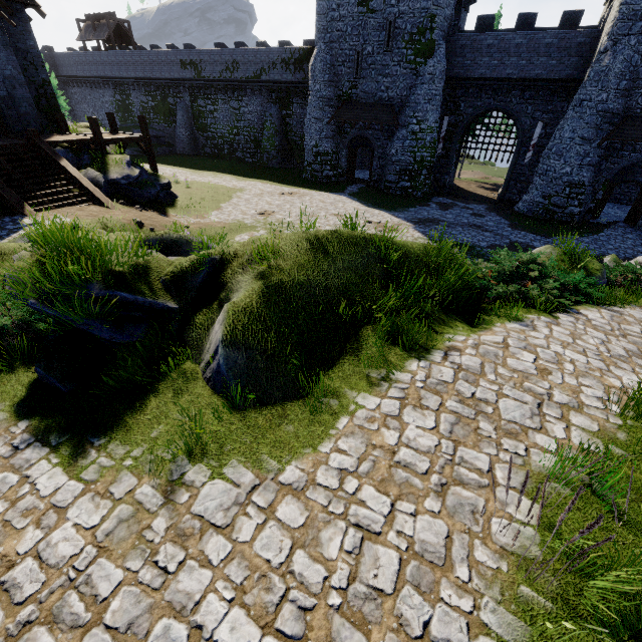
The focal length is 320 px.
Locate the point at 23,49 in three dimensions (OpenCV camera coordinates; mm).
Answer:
(-16707, -15242, 18031)

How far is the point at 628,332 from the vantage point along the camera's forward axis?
695cm

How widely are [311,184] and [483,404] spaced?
95.2ft

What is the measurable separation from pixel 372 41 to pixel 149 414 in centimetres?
3081

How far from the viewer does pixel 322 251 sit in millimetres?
6398

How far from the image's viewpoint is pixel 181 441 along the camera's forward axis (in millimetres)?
4094

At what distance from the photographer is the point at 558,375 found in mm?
4984

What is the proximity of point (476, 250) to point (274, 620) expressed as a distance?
1784 cm

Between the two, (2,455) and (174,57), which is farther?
(174,57)

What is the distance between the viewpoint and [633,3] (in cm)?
1797

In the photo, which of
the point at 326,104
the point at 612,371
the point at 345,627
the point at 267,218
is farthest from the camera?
the point at 326,104

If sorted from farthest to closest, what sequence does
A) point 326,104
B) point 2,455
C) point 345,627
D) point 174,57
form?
1. point 174,57
2. point 326,104
3. point 2,455
4. point 345,627

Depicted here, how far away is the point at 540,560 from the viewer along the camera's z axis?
2.93 metres

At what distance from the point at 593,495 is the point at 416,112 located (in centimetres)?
2851

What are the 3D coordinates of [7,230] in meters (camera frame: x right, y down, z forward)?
(-11.33, -3.28, 11.60)

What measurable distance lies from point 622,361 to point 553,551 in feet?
14.6

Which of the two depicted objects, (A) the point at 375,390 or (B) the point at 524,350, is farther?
(B) the point at 524,350

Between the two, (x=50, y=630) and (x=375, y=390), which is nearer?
(x=50, y=630)

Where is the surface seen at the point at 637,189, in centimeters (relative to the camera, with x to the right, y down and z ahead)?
(2685, -1119, 2723)

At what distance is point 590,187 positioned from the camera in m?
22.5

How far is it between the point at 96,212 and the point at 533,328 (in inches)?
670

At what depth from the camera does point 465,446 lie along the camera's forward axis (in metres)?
3.90

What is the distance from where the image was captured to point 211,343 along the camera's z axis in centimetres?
514
